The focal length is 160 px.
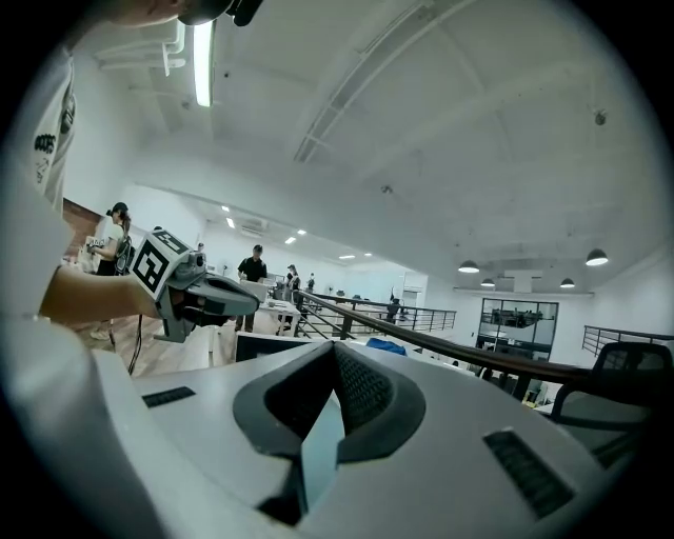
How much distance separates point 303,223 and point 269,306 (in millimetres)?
1663

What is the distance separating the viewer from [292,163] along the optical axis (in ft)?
8.952

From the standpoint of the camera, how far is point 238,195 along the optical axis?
2461 mm

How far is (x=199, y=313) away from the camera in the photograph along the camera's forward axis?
0.200 m

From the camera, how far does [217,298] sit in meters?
0.184

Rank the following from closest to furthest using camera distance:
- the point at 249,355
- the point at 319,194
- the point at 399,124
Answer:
the point at 249,355
the point at 399,124
the point at 319,194

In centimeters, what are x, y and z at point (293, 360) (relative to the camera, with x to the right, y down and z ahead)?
(-2.5, 5.4, 8.0)

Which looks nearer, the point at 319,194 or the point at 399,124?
the point at 399,124

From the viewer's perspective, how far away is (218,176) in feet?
7.442

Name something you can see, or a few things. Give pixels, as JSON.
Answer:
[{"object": "blue cloth", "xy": [384, 346]}]

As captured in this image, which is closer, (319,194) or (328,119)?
(328,119)

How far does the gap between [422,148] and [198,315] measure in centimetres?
310.1

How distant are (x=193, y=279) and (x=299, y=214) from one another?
2.969 metres

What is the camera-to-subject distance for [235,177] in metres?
2.394

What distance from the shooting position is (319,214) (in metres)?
3.098

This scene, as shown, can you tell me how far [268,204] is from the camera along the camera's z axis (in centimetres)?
268.9

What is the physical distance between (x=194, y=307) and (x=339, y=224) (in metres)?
3.258

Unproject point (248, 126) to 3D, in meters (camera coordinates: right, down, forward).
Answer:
(-1.542, -2.389, 2.005)
